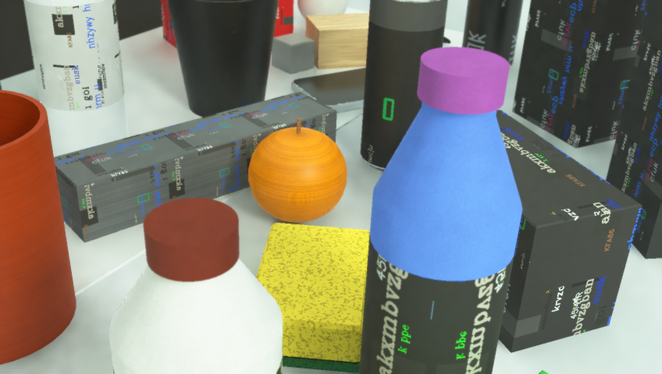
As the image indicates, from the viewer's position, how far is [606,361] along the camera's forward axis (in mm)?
394

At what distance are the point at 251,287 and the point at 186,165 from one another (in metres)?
0.250

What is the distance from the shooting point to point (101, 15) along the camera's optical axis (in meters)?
0.519

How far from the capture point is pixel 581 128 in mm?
606

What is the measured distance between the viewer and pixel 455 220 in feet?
0.856

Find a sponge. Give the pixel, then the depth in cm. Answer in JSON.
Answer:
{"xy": [318, 293], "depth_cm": 38.7}

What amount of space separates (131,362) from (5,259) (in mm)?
138

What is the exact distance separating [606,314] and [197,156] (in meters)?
0.264

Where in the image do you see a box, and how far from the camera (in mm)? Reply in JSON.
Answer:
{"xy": [174, 163], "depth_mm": 485}

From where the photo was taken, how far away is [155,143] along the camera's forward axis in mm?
500

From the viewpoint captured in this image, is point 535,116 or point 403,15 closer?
point 403,15

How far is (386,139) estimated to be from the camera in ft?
1.804

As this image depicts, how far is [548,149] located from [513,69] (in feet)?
1.171

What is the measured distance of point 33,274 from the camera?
364mm

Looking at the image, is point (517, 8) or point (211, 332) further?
point (517, 8)

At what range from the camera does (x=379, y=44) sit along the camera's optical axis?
0.522m

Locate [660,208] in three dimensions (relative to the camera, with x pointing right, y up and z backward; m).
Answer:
(0.198, -0.013, -0.460)

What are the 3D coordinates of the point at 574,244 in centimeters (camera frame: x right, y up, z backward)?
(11.9, -2.8, -37.5)

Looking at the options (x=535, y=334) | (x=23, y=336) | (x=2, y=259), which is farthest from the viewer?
(x=535, y=334)
